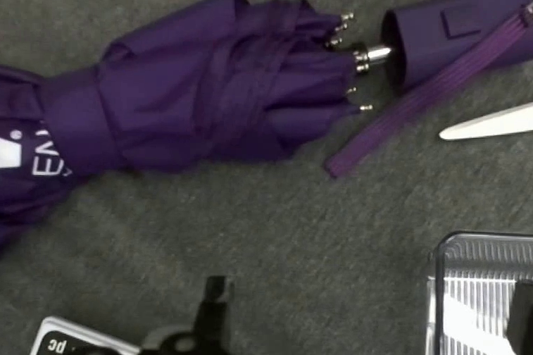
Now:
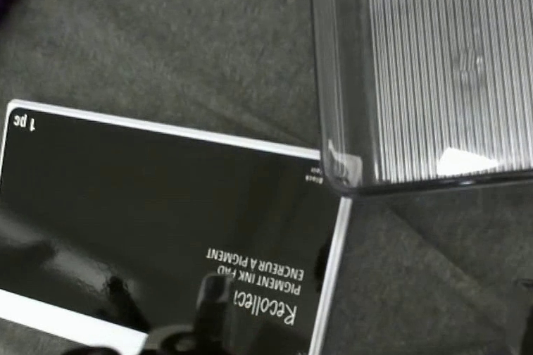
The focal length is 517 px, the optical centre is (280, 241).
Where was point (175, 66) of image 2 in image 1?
[236, 313]
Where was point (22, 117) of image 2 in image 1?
[60, 343]
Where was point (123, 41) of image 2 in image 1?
[182, 275]
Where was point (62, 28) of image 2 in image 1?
[113, 242]
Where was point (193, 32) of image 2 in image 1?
[259, 284]
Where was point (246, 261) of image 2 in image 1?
out of view
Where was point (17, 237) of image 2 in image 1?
out of view
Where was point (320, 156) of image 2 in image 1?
out of view
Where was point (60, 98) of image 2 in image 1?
[98, 314]
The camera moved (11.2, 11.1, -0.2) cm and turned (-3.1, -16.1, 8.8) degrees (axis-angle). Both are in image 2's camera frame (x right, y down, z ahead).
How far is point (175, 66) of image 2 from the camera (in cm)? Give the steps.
Match in image 1: (236, 313)
Lens distortion: small
Without the rotation = (236, 313) rotated by (3.1, 16.1, -8.8) degrees = (392, 280)
Disparity in x = 392 - 175 = 217 px
Pixels from centre = 392 - 280 = 112 px
Depth = (focal length * move right - pixels from centre * move ahead) / disparity = (517 * 11.2 - 112 * (-0.2)) / 217 = (5790.4 - (-22.4)) / 217 = 5812.8 / 217 = 26.8 cm
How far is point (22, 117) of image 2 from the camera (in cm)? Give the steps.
Match in image 1: (60, 343)
Lens distortion: small
Without the rotation = (60, 343) rotated by (3.1, 16.1, -8.8) degrees = (232, 327)
Disparity in x = 232 - 22 = 210 px
Pixels from centre = 232 - 280 = -48 px
Depth = (focal length * move right - pixels from centre * move ahead) / disparity = (517 * 11.2 - (-48) * (-0.2)) / 210 = (5790.4 - 9.6) / 210 = 5780.8 / 210 = 27.5 cm
